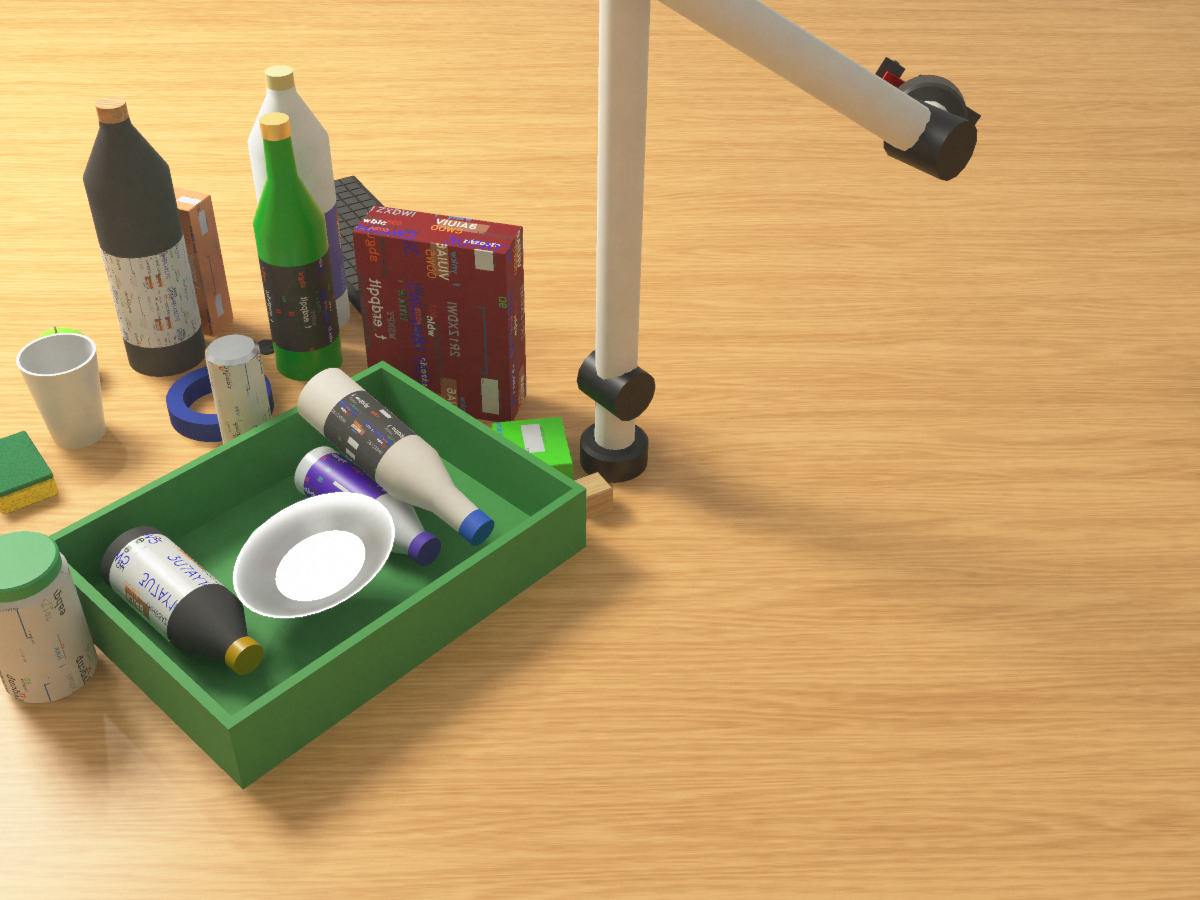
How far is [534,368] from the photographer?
1.532 metres

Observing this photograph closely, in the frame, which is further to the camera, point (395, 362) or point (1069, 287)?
point (1069, 287)

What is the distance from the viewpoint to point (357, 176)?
189.5 centimetres

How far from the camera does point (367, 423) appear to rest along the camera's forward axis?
1.256 m

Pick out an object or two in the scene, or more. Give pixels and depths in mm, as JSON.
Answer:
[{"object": "bottle", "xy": [180, 599], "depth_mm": 1141}, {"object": "box", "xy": [446, 305], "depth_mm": 1371}]

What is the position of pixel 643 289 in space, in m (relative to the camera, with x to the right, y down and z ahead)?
(0.055, -0.202, 1.670)

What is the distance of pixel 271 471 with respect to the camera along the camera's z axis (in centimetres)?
134.7

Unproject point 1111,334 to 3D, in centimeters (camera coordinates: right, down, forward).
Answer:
(62.0, -14.0, 160.7)

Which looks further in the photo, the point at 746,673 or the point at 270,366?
the point at 270,366

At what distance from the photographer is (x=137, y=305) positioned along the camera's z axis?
144.8cm

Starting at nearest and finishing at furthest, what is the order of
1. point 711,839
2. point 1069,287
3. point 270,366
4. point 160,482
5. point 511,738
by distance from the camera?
point 711,839, point 511,738, point 160,482, point 270,366, point 1069,287

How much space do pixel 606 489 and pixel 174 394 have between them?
49.5cm

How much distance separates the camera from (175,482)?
1.259m

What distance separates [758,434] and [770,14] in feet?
1.619

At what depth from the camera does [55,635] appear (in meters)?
1.094

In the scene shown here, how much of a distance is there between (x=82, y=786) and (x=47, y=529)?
33.1 cm

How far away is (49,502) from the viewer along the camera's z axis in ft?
4.387

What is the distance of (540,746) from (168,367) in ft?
2.238
